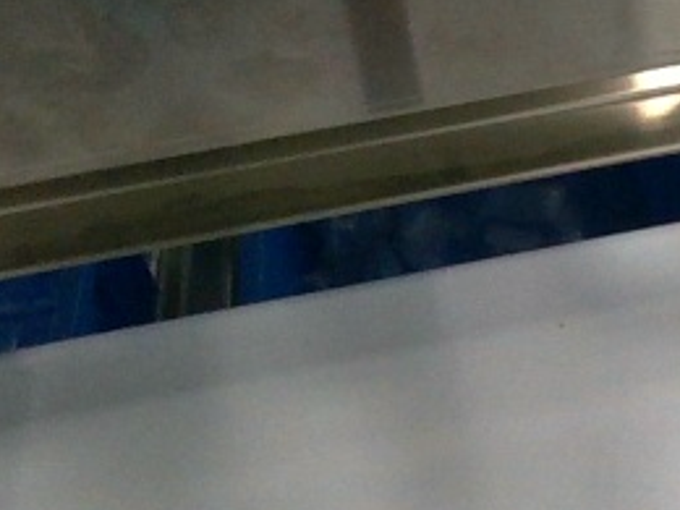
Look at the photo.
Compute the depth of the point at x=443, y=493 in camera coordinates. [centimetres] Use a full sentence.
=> The point at x=443, y=493 has a depth from the camera of 34.2 centimetres.
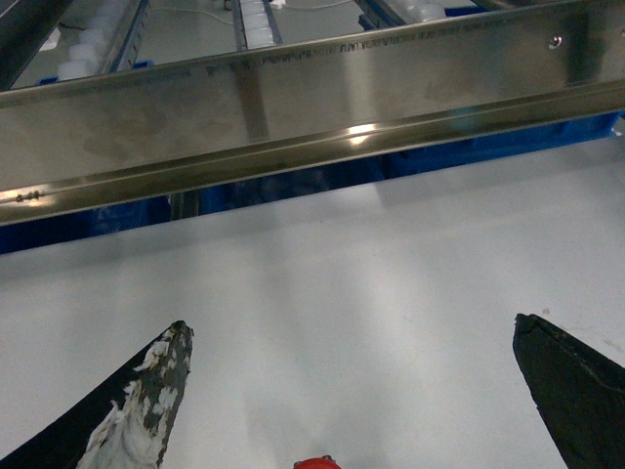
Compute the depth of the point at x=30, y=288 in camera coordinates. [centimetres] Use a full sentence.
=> The point at x=30, y=288 has a depth from the camera of 35.4 centimetres.
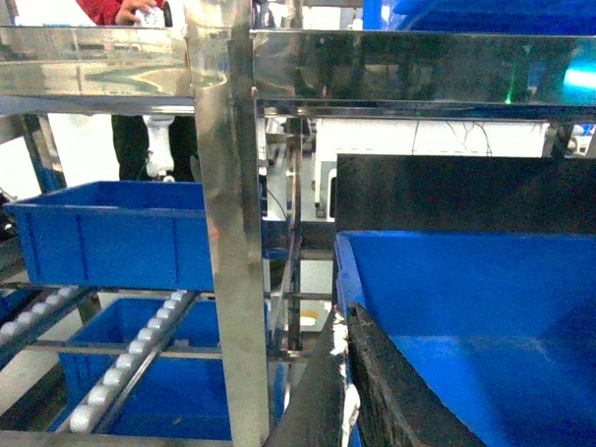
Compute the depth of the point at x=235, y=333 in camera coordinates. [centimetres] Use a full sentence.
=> The point at x=235, y=333 has a depth from the camera of 31.1 centimetres.
